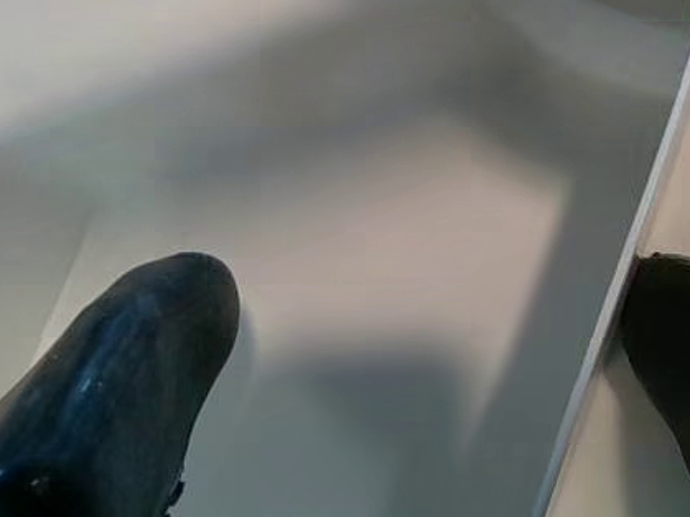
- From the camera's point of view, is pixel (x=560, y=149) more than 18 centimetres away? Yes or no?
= No
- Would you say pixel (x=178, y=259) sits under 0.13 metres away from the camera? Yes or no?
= Yes
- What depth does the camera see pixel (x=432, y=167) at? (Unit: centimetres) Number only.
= 11.5
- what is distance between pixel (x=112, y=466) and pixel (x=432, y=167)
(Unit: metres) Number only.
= 0.071
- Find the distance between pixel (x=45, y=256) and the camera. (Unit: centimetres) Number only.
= 13.2
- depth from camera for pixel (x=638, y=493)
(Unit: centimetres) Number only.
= 9.2
